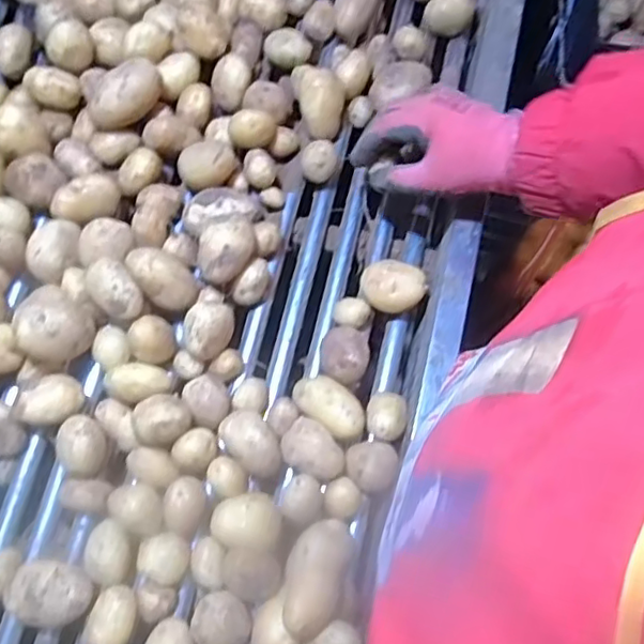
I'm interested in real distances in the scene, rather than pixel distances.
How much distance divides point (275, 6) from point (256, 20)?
0.073ft

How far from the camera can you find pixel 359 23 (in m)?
0.663

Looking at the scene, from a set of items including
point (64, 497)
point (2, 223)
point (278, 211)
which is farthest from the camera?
point (278, 211)

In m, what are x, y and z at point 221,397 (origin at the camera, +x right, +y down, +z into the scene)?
(-0.084, 0.065, 0.520)

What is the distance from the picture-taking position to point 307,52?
640mm

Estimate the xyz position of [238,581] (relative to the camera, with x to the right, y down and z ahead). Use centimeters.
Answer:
(-6.5, 20.0, 46.4)

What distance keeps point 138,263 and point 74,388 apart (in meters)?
0.115

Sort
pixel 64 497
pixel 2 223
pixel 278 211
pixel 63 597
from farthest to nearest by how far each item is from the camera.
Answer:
pixel 278 211 → pixel 2 223 → pixel 64 497 → pixel 63 597

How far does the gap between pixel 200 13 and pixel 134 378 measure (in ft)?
1.107

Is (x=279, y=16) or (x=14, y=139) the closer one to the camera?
(x=14, y=139)

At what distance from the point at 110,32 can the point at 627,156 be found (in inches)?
18.19

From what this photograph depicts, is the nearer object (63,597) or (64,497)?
(63,597)

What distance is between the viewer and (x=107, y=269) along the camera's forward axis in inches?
20.21

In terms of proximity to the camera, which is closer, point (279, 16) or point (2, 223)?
point (2, 223)

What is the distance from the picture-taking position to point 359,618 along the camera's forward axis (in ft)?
1.549

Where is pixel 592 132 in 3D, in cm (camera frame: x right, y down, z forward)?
(17.6, -12.1, 45.3)

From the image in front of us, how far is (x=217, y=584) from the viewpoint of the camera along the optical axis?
18.35 inches

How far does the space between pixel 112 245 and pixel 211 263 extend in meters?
0.086

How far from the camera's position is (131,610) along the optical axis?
0.451 meters

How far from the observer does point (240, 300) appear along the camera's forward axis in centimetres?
56.5

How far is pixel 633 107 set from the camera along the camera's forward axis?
440mm

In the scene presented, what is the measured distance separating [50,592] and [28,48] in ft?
1.602

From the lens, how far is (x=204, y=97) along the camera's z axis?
24.07 inches
